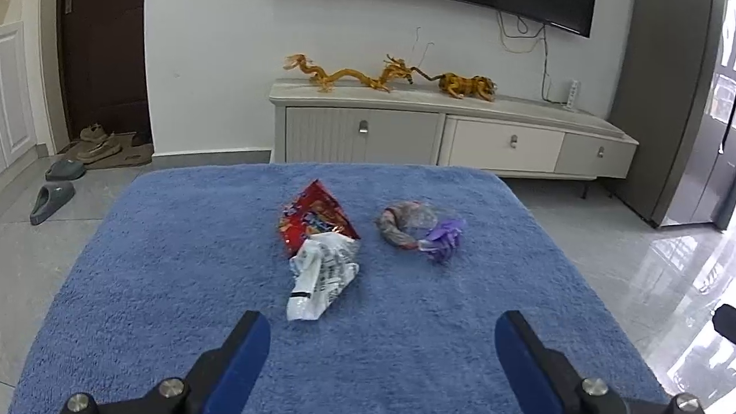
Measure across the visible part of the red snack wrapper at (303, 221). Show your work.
Real size ≈ 7.0 cm
Edge pixels: (278, 232), (341, 207)
Size in the image = sqrt((341 - 278)^2 + (232 - 207)^2) = 68 px
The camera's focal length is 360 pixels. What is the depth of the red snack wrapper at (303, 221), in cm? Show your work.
Depth = focal length * real size / size in the image = 360 * 7.0 / 68 = 37.1 cm
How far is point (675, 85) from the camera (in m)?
1.254
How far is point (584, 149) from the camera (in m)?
1.502
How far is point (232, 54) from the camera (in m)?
1.240
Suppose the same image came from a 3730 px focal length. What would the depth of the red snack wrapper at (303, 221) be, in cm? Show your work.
Depth = focal length * real size / size in the image = 3730 * 7.0 / 68 = 384.0 cm
